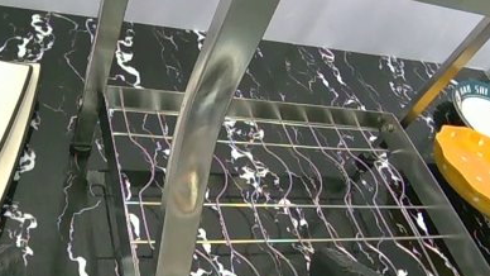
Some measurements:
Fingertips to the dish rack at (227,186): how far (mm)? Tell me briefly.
The Euclidean distance from the gripper fingertips to the dish rack at (227,186) is 411 millimetres.
